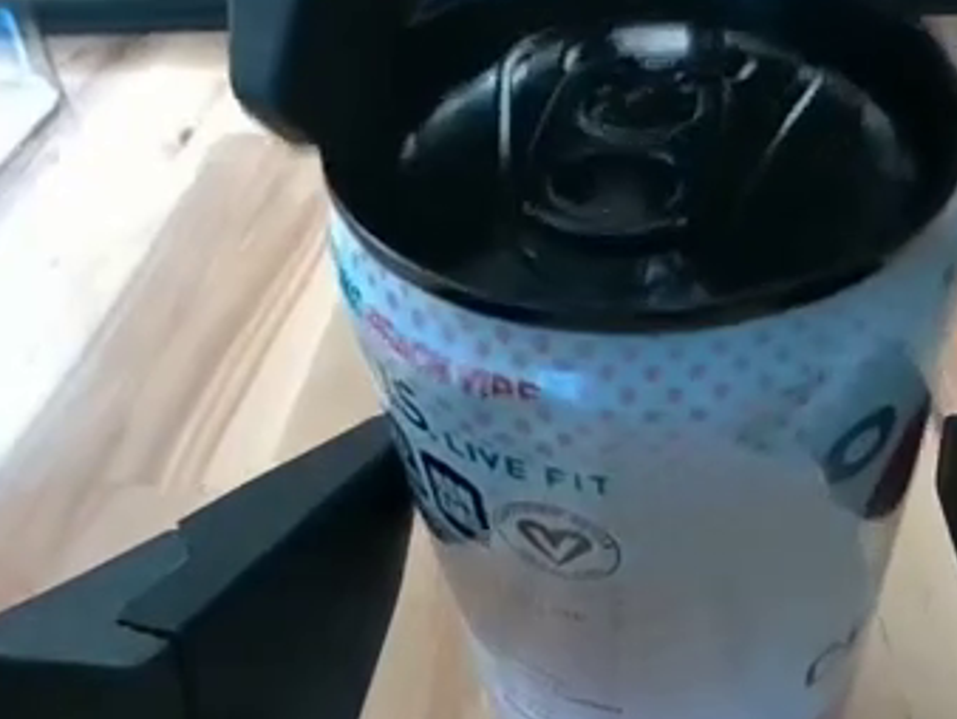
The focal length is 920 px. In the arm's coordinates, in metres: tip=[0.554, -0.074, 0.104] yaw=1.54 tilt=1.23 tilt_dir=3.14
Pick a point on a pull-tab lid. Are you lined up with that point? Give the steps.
Pull-tab lid: at (680, 145)
Spot straight below the gripper: (694, 459)
Gap right in the picture: about 0.000 m
Gap up in the picture: about 0.002 m
Picture right, in the arm's axes = (cos(yaw), sin(yaw)) = (cos(1.54), sin(1.54)) = (0.031, 1.000)
Picture up, in the arm's axes = (-sin(yaw), cos(yaw)) = (-1.000, 0.031)
Move = gap right * picture right + gap up * picture up = 0.000 * (0.031, 1.000) + 0.002 * (-1.000, 0.031) = (-0.002, 0.000) m
Goal = tip + move = (0.554, -0.074) + (-0.002, 0.000) = (0.552, -0.074) m
Length of the move = sqrt((-0.002)^2 + 0.000^2) = 0.002 m
Lined up (within 0.02 m)? 0.002 < 0.02, so yes
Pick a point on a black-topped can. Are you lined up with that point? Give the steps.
Black-topped can: at (655, 196)
Spot straight below the gripper: (694, 459)
Gap right in the picture: about -0.003 m
Gap up in the picture: about -0.003 m
Picture right, in the arm's axes = (cos(yaw), sin(yaw)) = (cos(1.54), sin(1.54)) = (0.031, 1.000)
Picture up, in the arm's axes = (-sin(yaw), cos(yaw)) = (-1.000, 0.031)
Move = gap right * picture right + gap up * picture up = -0.003 * (0.031, 1.000) + (-0.003) * (-1.000, 0.031) = (0.003, -0.003) m
Goal = tip + move = (0.554, -0.074) + (0.003, -0.003) = (0.557, -0.077) m
Length of the move = sqrt(0.003^2 + (-0.003)^2) = 0.004 m
Lined up (within 0.02 m)? 0.004 < 0.02, so yes
